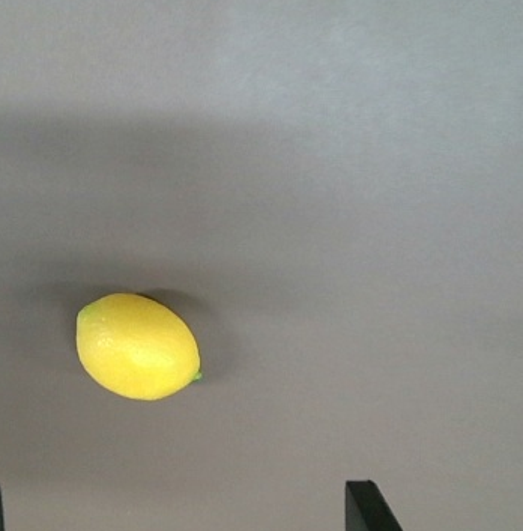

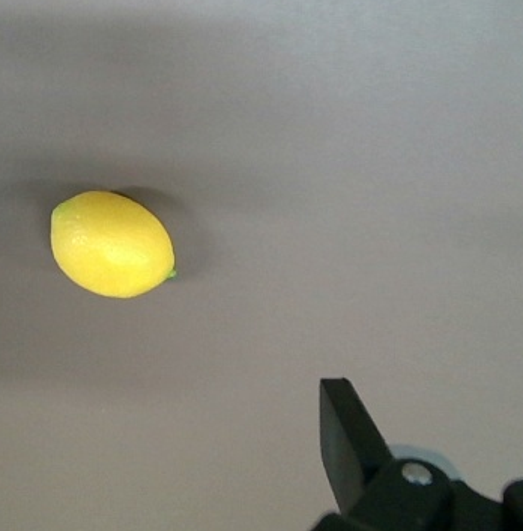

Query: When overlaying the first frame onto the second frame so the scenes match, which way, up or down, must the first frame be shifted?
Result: Up
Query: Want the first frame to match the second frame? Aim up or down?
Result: Down
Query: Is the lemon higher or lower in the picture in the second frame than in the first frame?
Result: Higher
